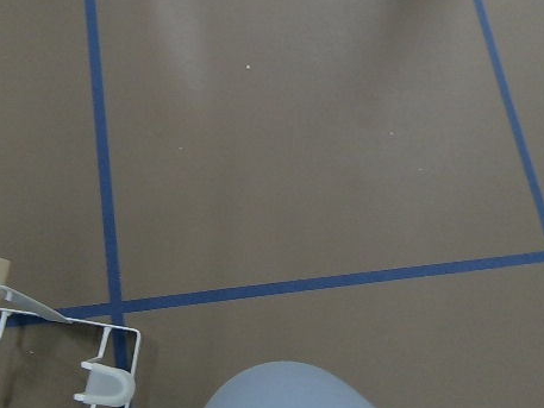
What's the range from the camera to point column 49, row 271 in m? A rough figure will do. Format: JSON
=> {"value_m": 0.45}
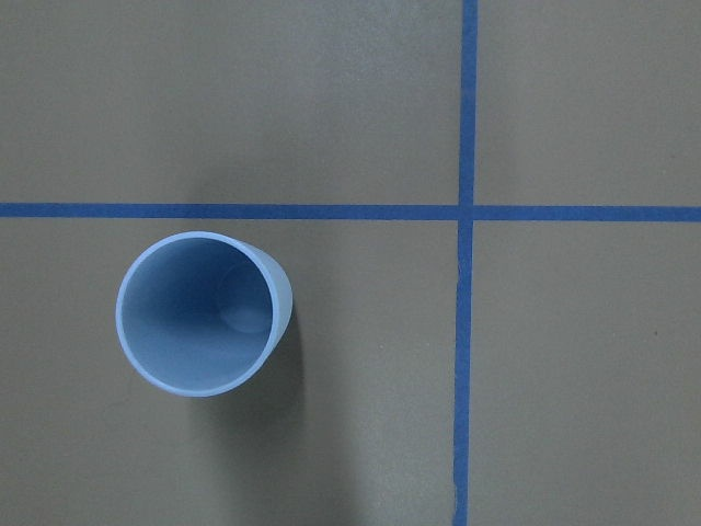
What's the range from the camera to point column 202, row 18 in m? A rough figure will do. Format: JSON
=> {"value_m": 0.34}
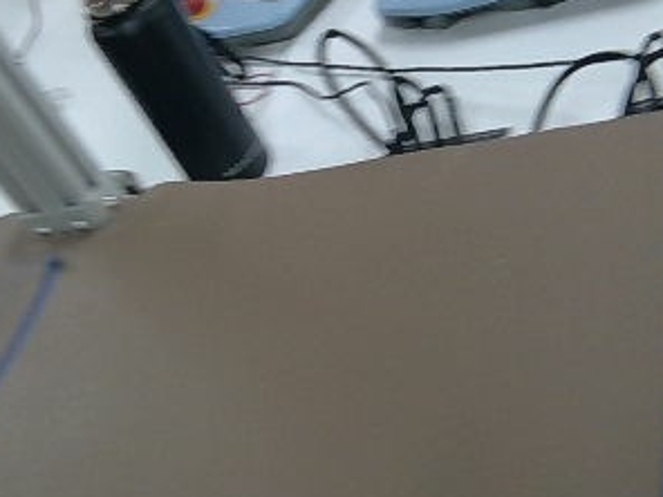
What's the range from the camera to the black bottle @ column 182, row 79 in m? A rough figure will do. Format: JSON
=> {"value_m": 0.73}
